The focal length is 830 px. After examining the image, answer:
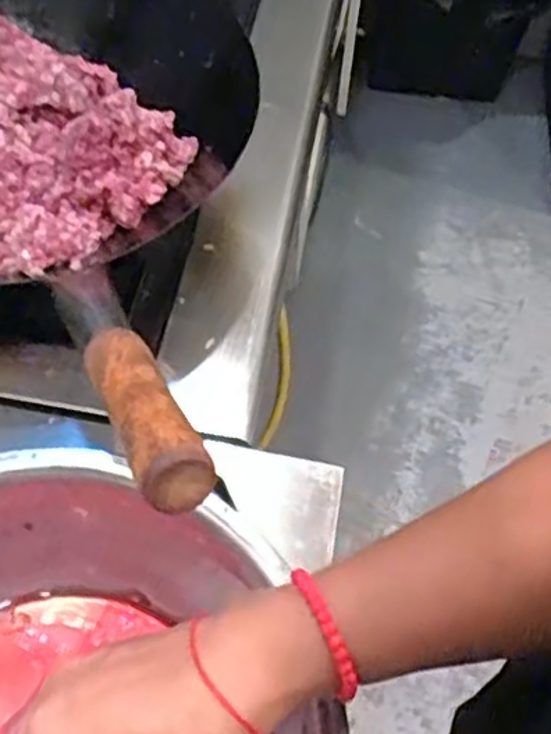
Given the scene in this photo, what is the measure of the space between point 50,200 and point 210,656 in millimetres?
392

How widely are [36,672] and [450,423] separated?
3.696ft

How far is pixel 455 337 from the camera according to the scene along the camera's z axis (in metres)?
1.613

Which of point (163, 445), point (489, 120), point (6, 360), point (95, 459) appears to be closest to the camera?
point (163, 445)

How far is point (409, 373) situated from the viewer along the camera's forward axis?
155.0 centimetres

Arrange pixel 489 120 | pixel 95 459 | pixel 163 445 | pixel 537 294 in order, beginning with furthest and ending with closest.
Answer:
pixel 489 120
pixel 537 294
pixel 95 459
pixel 163 445

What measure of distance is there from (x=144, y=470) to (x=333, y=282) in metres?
1.270

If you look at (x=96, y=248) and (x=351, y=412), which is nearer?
(x=96, y=248)

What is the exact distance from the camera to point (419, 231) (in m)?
1.728

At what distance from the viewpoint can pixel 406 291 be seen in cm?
164.5

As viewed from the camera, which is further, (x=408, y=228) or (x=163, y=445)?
(x=408, y=228)

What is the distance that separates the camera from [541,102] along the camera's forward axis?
207.6cm

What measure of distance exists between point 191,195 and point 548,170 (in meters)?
1.377

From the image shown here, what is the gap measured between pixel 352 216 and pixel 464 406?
46.3 centimetres

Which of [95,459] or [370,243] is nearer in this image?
[95,459]

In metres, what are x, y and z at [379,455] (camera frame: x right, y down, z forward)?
(0.180, 0.154, 1.449)

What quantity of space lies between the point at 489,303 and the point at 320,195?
40.5 centimetres

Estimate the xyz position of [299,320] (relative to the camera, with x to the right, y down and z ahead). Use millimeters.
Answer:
(44, -85, 1518)

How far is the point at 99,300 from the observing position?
47.9 centimetres

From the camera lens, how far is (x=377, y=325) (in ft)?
5.229

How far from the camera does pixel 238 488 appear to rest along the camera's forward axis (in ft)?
1.790

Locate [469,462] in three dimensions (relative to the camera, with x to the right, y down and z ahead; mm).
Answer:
(340, 168, 1466)

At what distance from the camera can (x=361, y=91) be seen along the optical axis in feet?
6.167
